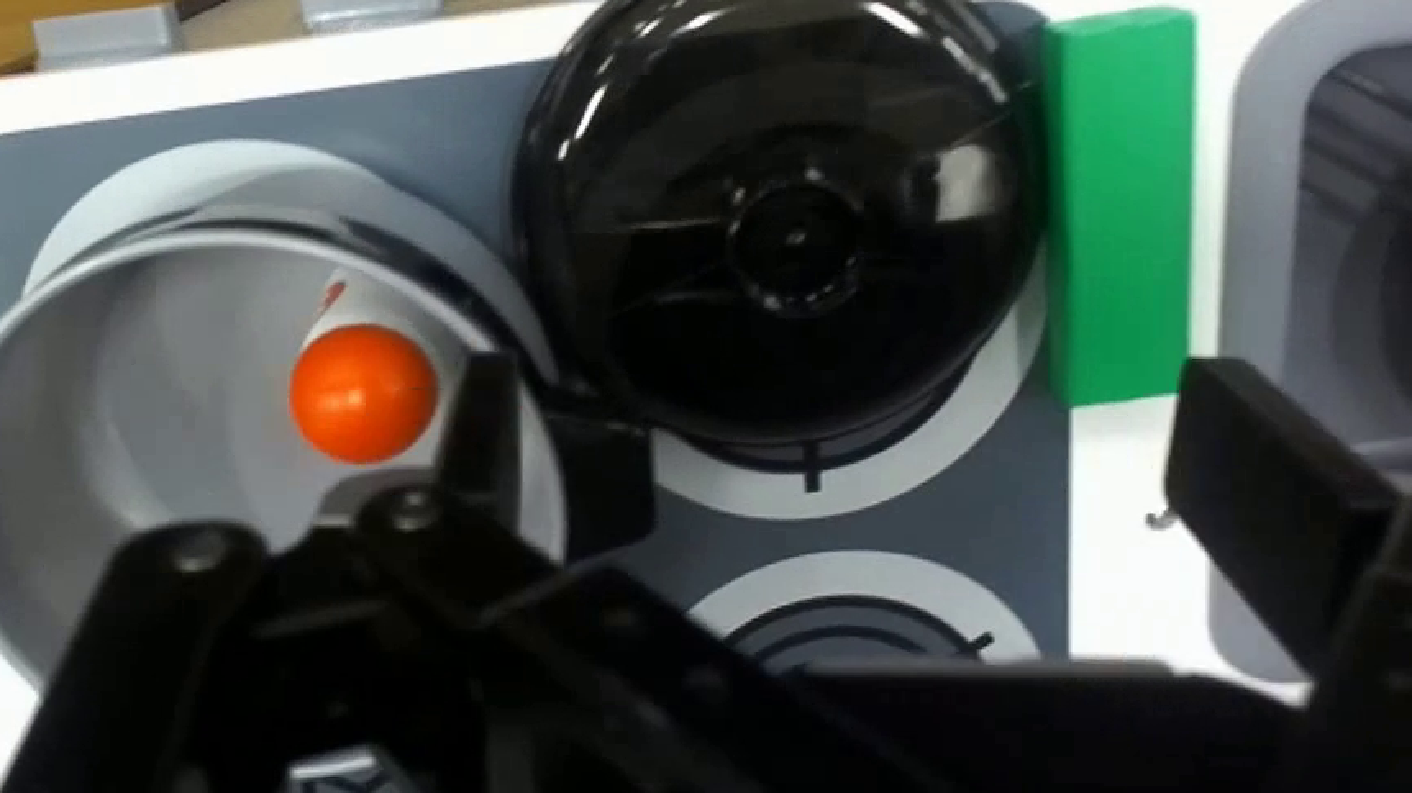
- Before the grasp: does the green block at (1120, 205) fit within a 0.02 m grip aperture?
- No
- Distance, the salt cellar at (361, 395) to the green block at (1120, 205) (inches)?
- Somewhere around 6.7 in.
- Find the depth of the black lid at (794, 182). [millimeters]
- Depth: 265 mm.
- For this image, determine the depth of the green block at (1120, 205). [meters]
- That's 0.268 m.
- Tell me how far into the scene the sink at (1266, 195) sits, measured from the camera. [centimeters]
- The depth is 28.4 cm.
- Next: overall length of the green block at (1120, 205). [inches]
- 3.6 in, roughly.
